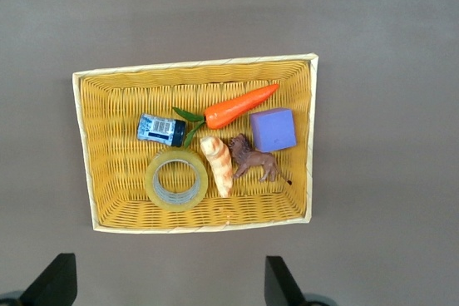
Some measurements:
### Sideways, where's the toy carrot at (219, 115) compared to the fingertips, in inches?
2.2 in right

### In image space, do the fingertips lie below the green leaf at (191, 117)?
Yes

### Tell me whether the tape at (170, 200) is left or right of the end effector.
Left

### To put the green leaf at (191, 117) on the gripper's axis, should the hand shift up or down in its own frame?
Up

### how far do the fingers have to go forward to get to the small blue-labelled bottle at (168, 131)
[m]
0.386 m

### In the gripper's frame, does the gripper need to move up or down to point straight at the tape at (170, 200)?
Down

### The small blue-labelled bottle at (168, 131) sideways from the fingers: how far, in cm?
3.0 cm left

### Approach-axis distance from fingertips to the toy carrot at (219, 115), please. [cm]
39.4 cm

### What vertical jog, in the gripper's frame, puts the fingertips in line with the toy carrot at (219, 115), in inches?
2.6 in up

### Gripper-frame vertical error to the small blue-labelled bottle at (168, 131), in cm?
3.9 cm up

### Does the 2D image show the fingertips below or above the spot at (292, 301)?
Above

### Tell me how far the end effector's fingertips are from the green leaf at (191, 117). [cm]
41.4 cm

